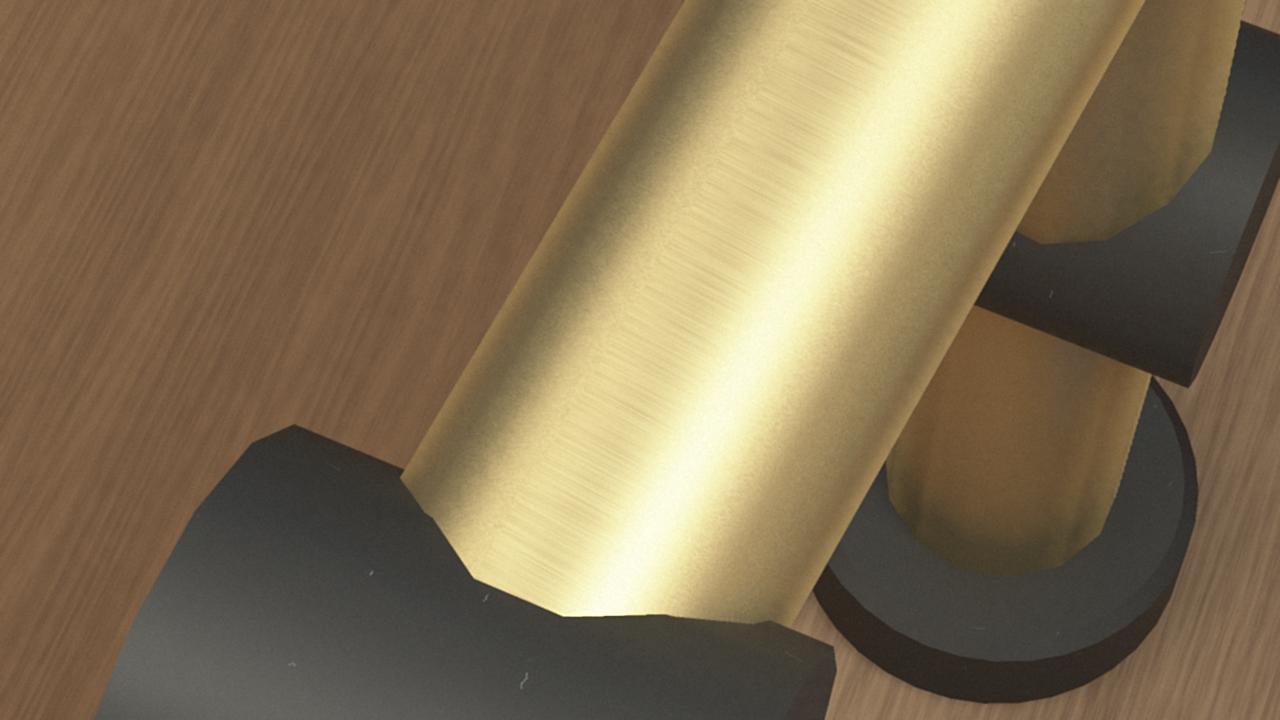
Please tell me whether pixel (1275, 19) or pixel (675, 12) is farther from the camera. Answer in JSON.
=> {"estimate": "pixel (675, 12)"}
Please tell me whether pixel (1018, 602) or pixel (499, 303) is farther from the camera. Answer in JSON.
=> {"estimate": "pixel (499, 303)"}
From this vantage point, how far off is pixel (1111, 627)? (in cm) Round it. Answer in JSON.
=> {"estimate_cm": 86}
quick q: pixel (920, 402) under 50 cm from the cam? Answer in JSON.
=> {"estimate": false}
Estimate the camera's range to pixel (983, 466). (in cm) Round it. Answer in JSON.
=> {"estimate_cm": 81}
